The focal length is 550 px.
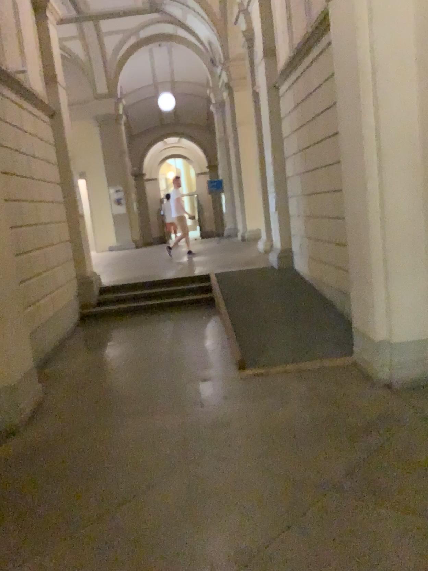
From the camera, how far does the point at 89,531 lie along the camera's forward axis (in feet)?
8.47

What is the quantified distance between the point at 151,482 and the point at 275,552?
0.92m

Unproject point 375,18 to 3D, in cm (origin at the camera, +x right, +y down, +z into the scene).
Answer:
(107, -176, 373)

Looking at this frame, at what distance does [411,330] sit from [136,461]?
2150 mm

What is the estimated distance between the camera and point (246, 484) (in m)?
2.85

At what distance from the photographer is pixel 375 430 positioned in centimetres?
333

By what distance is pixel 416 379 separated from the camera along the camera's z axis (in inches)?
160

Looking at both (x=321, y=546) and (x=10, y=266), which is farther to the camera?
(x=10, y=266)

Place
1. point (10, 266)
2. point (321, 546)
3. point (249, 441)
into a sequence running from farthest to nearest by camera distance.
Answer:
point (10, 266) → point (249, 441) → point (321, 546)

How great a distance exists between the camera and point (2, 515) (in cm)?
282

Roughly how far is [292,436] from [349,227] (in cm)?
165

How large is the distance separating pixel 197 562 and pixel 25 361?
2488 mm

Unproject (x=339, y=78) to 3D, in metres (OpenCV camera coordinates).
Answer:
(0.92, -1.52, 4.12)

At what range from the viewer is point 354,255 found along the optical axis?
4179 mm

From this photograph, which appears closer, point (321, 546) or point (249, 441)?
point (321, 546)

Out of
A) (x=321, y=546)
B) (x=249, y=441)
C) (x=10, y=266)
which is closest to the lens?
(x=321, y=546)

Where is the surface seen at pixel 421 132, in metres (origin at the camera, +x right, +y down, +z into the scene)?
(1.37, -1.01, 3.71)

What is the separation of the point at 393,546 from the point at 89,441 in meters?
2.11

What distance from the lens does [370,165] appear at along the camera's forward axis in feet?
12.8

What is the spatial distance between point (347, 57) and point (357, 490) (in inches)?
115

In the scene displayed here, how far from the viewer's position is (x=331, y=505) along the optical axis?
8.45 feet

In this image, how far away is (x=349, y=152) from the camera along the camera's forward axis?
3988mm
